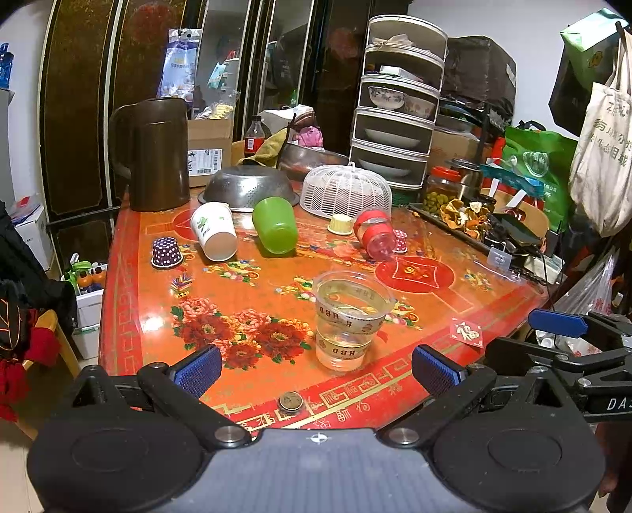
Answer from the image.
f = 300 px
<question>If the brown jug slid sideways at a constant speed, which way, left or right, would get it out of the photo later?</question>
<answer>right</answer>
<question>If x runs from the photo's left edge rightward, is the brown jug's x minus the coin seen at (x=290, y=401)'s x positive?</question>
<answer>no</answer>
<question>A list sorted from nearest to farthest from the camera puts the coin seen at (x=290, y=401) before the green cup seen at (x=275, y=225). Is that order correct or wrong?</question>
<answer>correct</answer>
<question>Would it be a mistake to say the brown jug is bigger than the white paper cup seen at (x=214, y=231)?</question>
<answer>no</answer>
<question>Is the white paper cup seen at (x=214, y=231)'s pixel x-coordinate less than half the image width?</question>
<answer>yes</answer>
